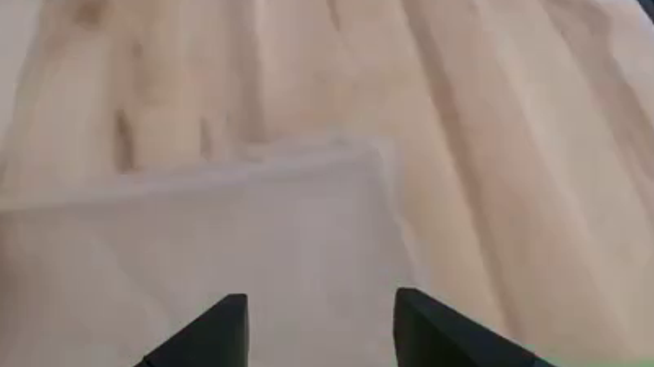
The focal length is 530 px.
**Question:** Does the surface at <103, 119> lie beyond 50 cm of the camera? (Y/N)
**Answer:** N.

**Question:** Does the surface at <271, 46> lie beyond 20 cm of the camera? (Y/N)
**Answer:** Y.

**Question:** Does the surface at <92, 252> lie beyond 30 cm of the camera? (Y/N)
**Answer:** N.

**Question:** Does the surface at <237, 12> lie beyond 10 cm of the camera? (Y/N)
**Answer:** Y.

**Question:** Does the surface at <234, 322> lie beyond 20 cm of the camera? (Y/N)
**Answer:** N.

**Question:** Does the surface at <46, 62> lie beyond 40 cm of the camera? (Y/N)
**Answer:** N.

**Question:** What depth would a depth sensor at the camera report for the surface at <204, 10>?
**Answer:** It's 32.9 cm away.

